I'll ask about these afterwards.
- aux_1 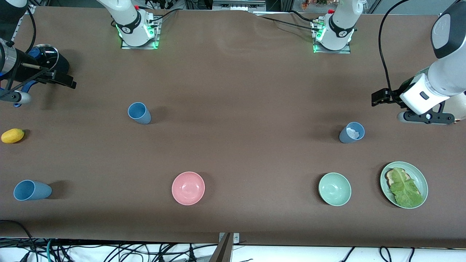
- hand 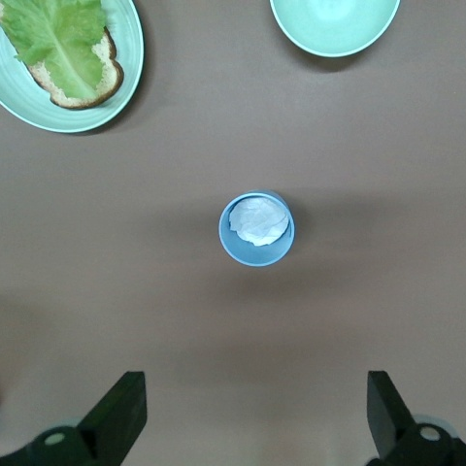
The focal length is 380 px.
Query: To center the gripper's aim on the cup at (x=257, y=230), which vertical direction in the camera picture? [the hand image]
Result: up
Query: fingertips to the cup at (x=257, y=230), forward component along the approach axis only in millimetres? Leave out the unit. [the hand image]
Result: 287
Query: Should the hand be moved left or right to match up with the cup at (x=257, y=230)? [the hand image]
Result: left
